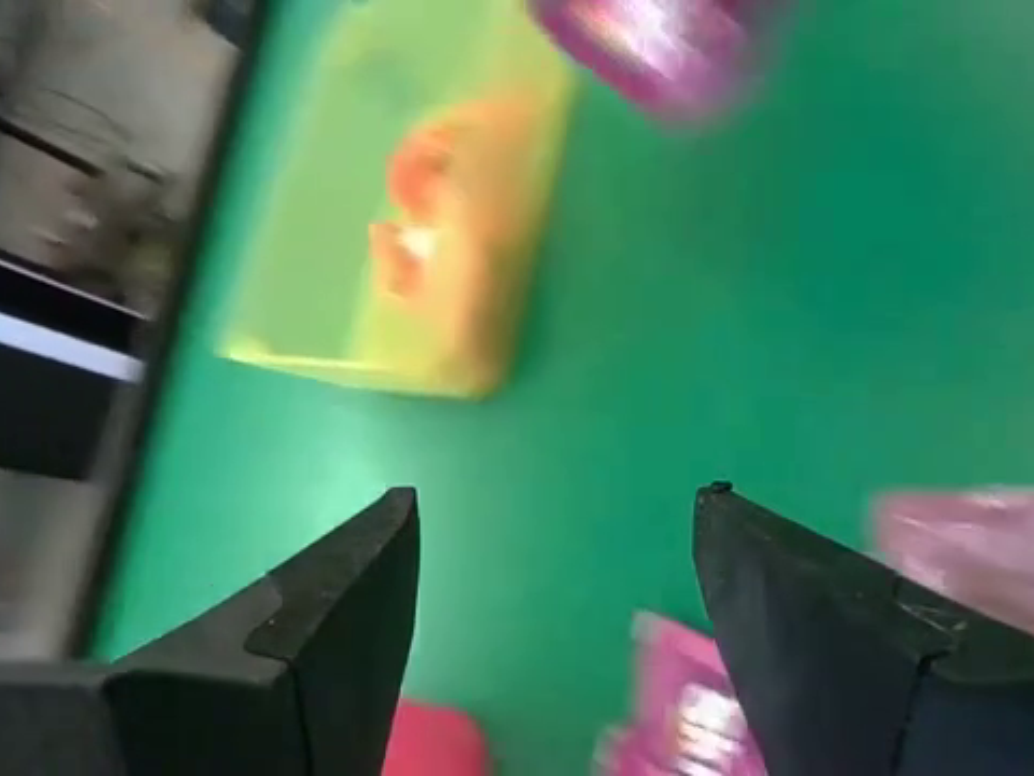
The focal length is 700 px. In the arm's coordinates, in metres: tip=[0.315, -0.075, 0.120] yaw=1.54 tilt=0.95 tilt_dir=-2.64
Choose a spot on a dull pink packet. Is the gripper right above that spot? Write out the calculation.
Dull pink packet: at (692, 725)
Spot straight below the gripper: (782, 603)
Error right in the picture ≈ -0.028 m
Error up in the picture ≈ -0.032 m
Picture right, in the arm's axes = (cos(yaw), sin(yaw)) = (cos(1.54), sin(1.54)) = (0.031, 1.000)
Picture up, in the arm's axes = (-sin(yaw), cos(yaw)) = (-1.000, 0.031)
Move = error right × picture right + error up × picture up = -0.028 × (0.031, 1.000) + (-0.032) × (-1.000, 0.031) = (0.031, -0.029) m
Target = tip + move = (0.315, -0.075) + (0.031, -0.029) = (0.346, -0.104) m
Length of the move = √(0.031² + (-0.029)²) = 0.042 m
Lined up (within 0.02 m)? 0.042 ≥ 0.02, so no
